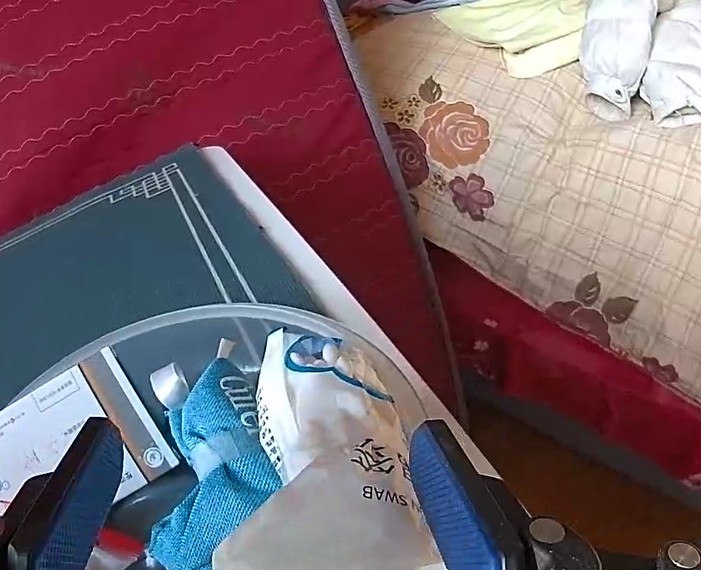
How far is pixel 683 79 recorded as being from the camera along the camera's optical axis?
62.8 centimetres

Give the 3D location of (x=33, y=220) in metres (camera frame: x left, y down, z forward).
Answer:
(0.403, -0.086, 0.572)

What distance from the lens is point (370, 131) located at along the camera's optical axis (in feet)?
2.493

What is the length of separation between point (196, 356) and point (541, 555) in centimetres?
18.6

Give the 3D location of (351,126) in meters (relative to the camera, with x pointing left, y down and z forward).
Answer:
(-0.006, -0.234, 0.745)

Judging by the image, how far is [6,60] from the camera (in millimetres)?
521

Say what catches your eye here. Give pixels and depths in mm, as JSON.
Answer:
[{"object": "white swab bag", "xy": [330, 518], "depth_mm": 108}]

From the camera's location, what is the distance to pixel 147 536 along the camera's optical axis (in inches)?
7.26

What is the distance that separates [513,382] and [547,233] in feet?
0.907

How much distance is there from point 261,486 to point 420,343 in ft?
2.400

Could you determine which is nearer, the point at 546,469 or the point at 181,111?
the point at 181,111

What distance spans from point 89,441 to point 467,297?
0.859 m

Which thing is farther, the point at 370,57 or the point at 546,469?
the point at 370,57

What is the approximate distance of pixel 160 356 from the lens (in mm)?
220

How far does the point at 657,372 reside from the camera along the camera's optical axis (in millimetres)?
669

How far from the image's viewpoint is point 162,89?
0.618m

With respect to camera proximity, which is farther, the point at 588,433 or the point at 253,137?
the point at 588,433

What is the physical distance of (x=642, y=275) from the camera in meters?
0.679
